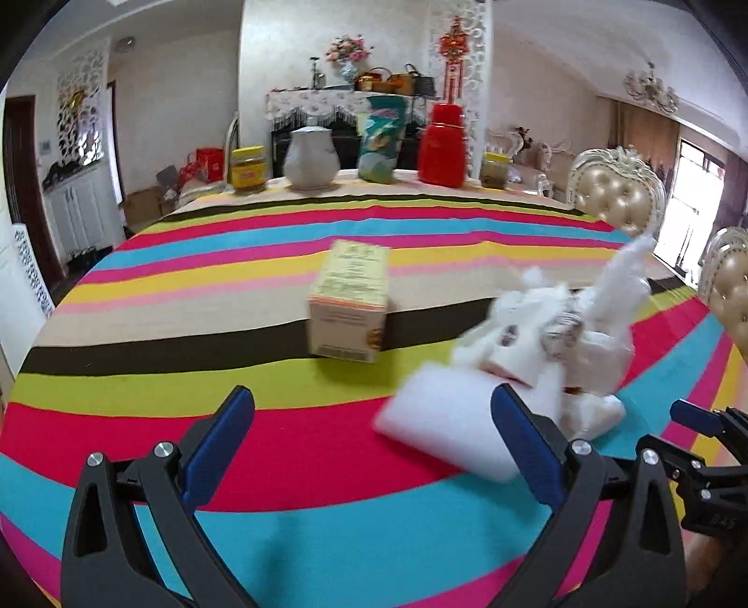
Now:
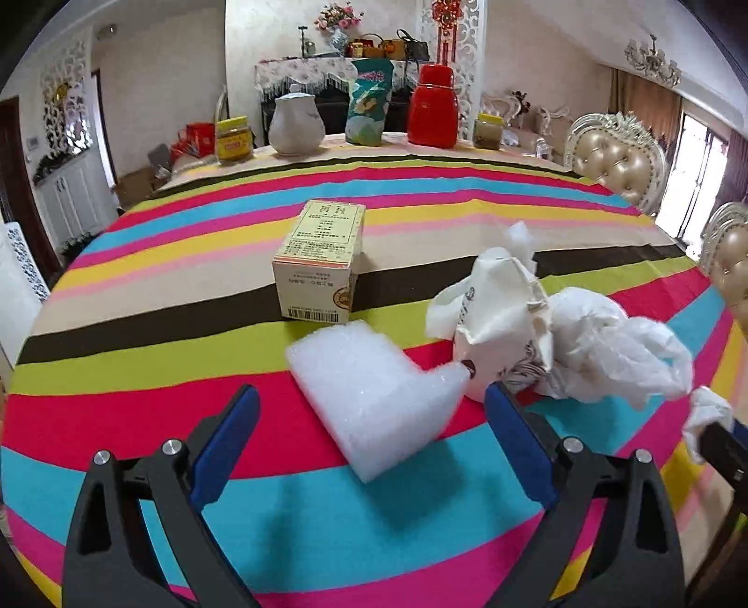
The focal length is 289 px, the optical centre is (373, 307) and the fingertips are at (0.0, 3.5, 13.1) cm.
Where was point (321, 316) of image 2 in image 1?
[351, 355]
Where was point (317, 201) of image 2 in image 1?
[345, 242]
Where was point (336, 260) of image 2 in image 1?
[371, 302]
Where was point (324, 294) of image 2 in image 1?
[356, 334]
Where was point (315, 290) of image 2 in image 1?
[348, 330]
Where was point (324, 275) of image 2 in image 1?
[358, 316]
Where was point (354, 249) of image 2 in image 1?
[385, 292]
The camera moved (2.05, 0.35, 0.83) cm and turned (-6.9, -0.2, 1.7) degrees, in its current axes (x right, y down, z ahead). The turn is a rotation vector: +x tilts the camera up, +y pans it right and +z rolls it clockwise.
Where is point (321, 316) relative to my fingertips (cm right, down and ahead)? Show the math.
Match in image 1: (351, 355)
Lens distortion: small
Without the rotation = (351, 355) rotated by (6.9, 0.2, -1.7) degrees = (353, 320)
Disparity in x = 353 − 321 = 32 px
Pixels from centre = 353 − 373 = -20 px
Depth = (focal length × move right − pixels from centre × move ahead) ÷ disparity = (289 × 2.05 − (-20) × 0.83) ÷ 32 = (592.45 − (-16.6)) ÷ 32 = 609.05 ÷ 32 = 19.0 cm
Right of the camera = (x − centre x) × depth ÷ focal length = (321 − 373) × 19.0 ÷ 289 = -3.4 cm
Down from the camera = (y − centre y) × depth ÷ focal length = (316 − 307) × 19.0 ÷ 289 = 0.6 cm
Offset = (right, down, depth) − fingertips = (-3.4, 0.6, 19.0) − (0.0, 3.5, 13.1) = (-3.4, -2.9, 5.9) cm
Between the fingers? no
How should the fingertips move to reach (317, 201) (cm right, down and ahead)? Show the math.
Match in image 1: (345, 242)
Lens distortion: too large to triangulate
Estimated depth ≈ 23.6 cm
Right of the camera ≈ -4.8 cm
Down from the camera ≈ -9.2 cm
Offset = (right, down, depth) − fingertips = (-4.8, -9.2, 23.6) − (0.0, 3.5, 13.1) = (-4.8, -12.7, 10.5) cm
Between the fingers? no
